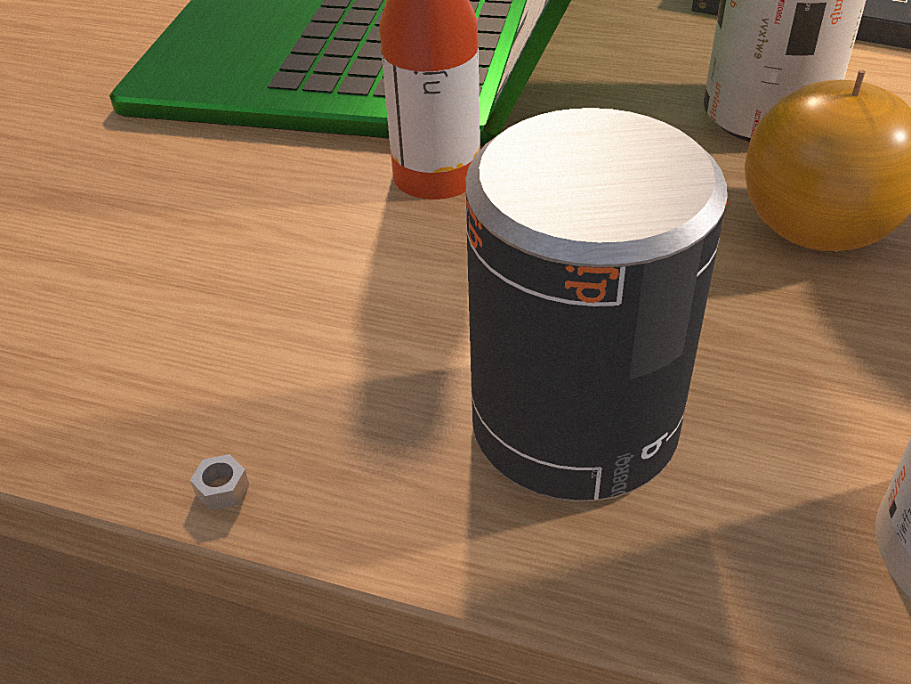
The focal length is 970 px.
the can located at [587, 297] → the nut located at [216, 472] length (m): 0.15
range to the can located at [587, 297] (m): 0.26
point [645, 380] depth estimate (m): 0.29
